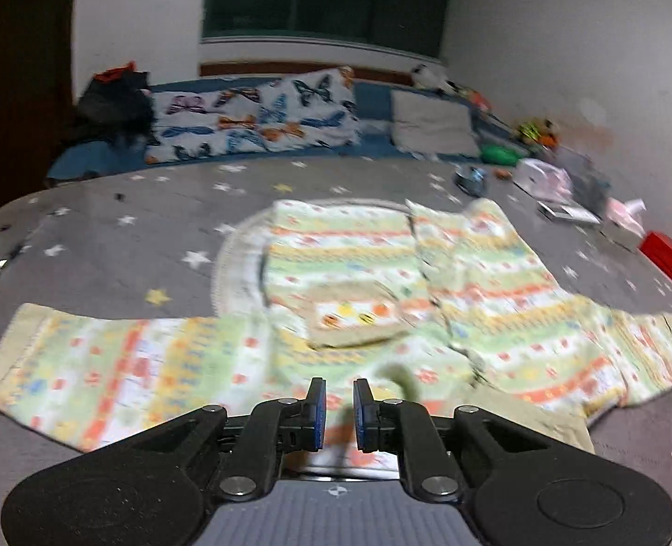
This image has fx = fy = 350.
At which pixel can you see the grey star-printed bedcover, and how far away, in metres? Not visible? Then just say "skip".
<128, 236>, 0.333 m

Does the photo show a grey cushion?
Yep

